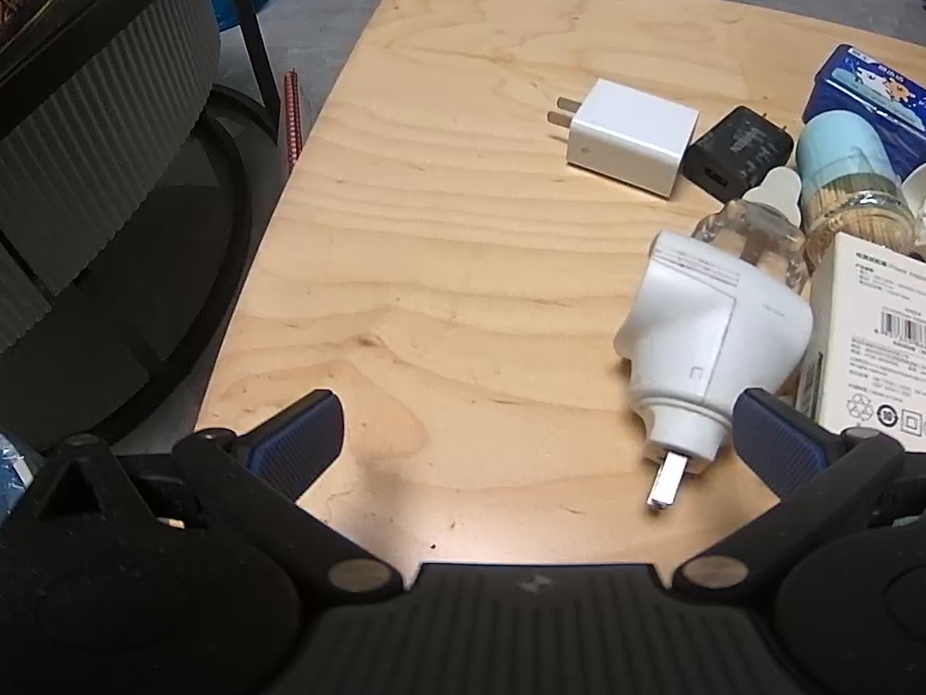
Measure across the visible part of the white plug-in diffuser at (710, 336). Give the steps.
Real size: about 6.2 cm
Edge pixels: (656, 457), (745, 260)
Size in the image = sqrt((745 - 656)^2 + (457 - 260)^2) = 216 px
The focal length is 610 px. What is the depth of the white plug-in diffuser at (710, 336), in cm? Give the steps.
Distance from the camera = focal length * real size / size in the image = 610 * 6.2 / 216 = 17.5 cm
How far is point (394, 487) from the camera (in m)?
0.17
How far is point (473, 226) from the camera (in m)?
0.24
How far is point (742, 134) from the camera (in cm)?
25.7
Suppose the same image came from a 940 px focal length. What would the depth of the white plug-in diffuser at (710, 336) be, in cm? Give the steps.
Distance from the camera = focal length * real size / size in the image = 940 * 6.2 / 216 = 27.0 cm
